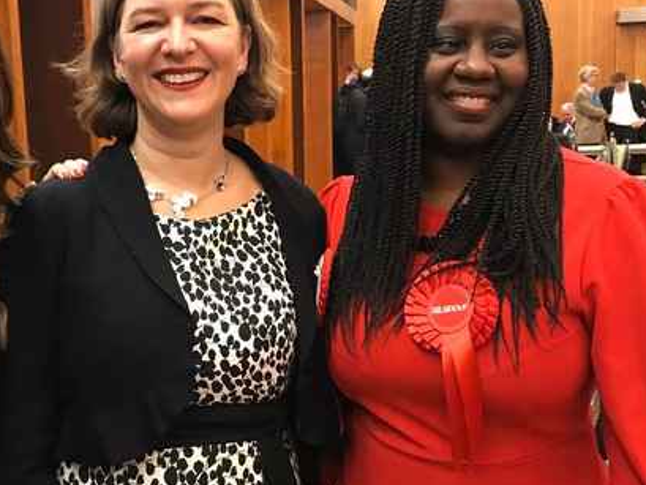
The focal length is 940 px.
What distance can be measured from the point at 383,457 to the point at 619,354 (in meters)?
0.38

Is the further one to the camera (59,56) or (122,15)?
(59,56)

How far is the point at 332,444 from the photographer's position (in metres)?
1.53

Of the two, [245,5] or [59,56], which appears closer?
[245,5]

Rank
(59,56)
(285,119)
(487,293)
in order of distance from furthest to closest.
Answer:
1. (285,119)
2. (59,56)
3. (487,293)

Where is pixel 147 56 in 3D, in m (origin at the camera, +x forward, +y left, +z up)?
(1.40, 0.26, 0.28)

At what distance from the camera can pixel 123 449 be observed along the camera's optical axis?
1304 mm

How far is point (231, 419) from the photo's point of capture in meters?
1.39

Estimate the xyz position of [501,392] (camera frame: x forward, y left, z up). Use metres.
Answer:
(1.35, -0.25, -0.21)

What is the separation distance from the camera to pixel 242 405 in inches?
55.1

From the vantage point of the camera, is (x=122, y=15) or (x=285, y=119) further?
(x=285, y=119)

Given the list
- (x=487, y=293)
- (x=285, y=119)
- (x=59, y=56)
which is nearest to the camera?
(x=487, y=293)

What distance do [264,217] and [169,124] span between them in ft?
0.71

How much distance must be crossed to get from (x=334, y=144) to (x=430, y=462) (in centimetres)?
876

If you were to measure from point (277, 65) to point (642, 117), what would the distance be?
1373 centimetres

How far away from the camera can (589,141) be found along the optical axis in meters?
12.7

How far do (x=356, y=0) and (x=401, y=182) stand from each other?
15017mm

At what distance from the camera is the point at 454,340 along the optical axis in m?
1.35

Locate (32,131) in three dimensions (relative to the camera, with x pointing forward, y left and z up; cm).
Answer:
(384, 121, 46)

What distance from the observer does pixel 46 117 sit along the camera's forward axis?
12.4 ft

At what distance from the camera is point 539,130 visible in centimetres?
141

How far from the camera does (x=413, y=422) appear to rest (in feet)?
4.63

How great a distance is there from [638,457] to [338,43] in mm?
13587
